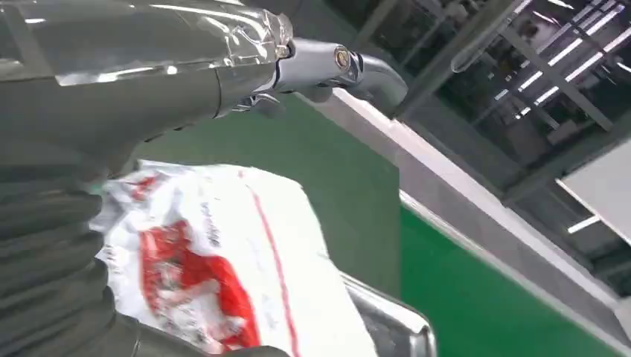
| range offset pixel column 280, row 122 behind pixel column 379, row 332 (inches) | 9.9 |
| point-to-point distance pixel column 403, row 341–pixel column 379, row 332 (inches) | 1.0 |
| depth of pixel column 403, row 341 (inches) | 12.6 |
